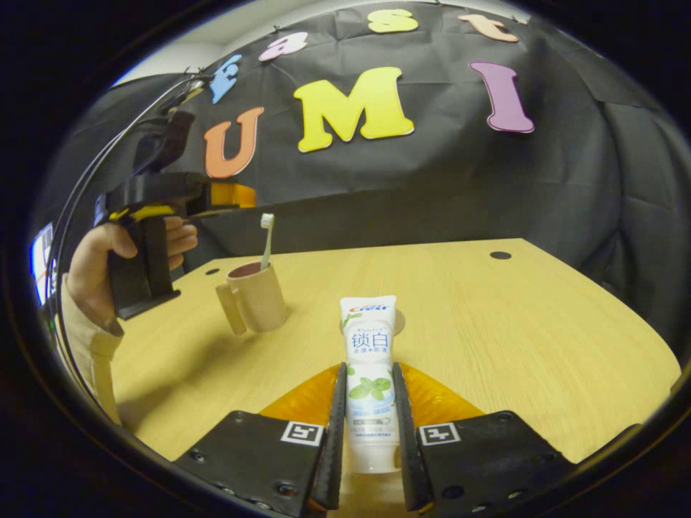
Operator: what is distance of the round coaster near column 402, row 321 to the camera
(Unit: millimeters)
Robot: about 294mm
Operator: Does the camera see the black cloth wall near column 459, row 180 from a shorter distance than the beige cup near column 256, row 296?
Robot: no
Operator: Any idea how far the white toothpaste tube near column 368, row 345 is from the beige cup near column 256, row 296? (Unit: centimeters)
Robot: about 22cm
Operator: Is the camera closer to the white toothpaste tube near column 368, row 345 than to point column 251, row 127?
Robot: yes
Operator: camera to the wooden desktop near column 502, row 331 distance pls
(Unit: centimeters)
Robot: about 22cm
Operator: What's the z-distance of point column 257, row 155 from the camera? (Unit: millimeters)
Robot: about 652mm
